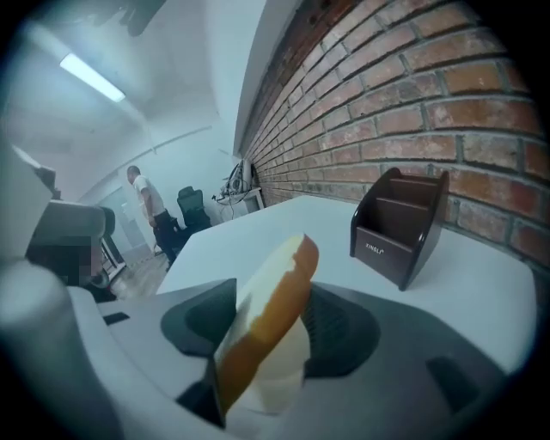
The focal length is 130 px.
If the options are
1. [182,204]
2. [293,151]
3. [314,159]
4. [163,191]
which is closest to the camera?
[314,159]

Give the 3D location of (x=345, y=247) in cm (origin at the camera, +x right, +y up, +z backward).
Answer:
(13.5, -5.2, -22.1)

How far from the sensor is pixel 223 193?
5.081ft

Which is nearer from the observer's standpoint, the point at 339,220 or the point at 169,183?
the point at 339,220

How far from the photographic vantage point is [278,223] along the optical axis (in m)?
0.42

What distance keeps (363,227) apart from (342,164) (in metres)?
0.30

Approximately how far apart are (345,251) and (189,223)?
206.9cm

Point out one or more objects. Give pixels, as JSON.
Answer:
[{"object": "person", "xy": [145, 198]}, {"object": "bread", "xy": [267, 334]}]

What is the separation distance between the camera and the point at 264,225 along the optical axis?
1.403 ft

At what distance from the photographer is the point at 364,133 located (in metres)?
0.26

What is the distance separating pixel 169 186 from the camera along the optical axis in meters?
1.93

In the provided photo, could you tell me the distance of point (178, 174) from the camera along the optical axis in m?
1.93

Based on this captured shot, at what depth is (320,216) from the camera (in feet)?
1.25

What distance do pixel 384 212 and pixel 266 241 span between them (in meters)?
0.26

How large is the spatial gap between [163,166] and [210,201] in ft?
3.62

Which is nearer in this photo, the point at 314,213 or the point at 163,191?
the point at 314,213

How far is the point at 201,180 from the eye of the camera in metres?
2.08

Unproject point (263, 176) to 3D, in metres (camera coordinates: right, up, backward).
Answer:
(-0.103, 0.450, -1.302)
